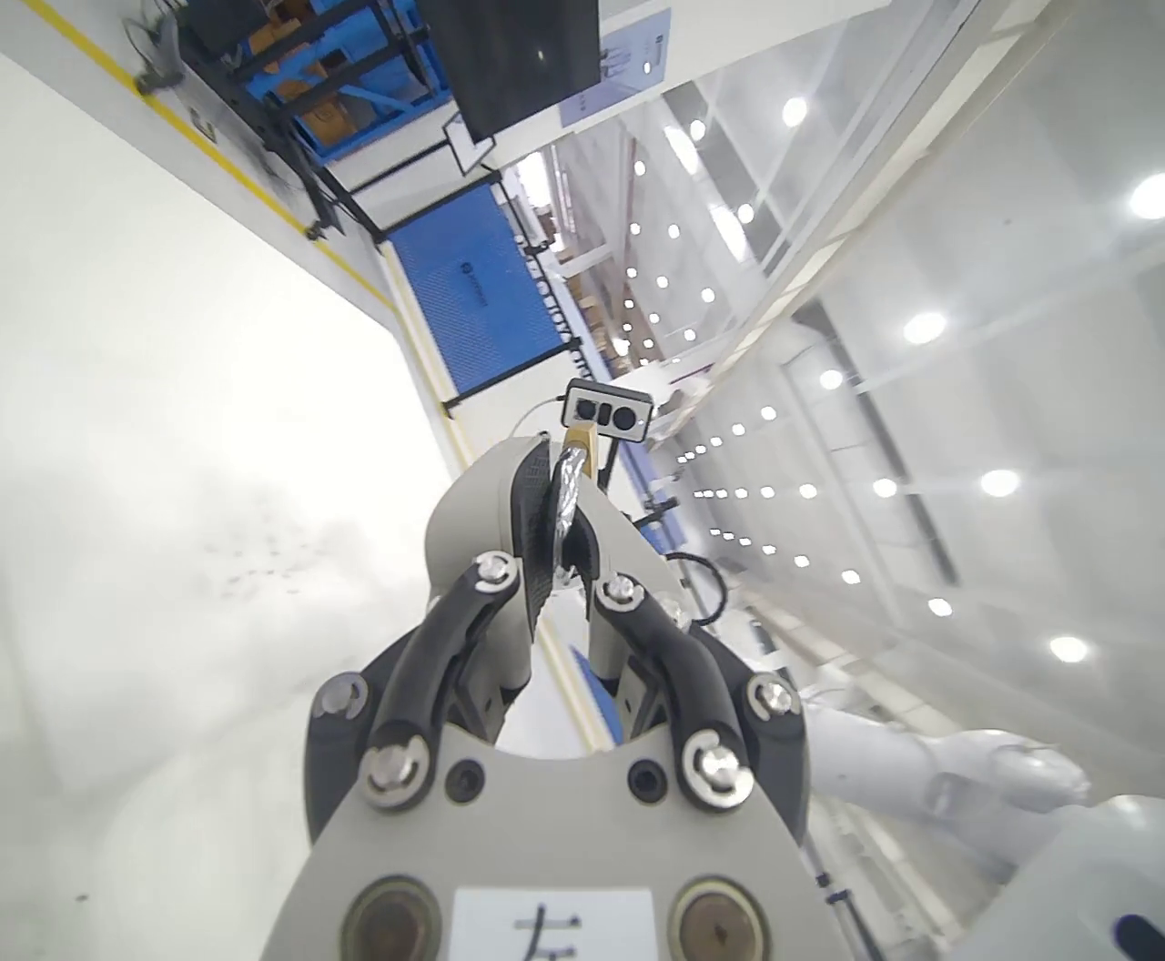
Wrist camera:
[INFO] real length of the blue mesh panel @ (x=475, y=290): 135.2 cm
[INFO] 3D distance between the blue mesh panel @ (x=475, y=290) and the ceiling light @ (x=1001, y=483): 472.6 cm
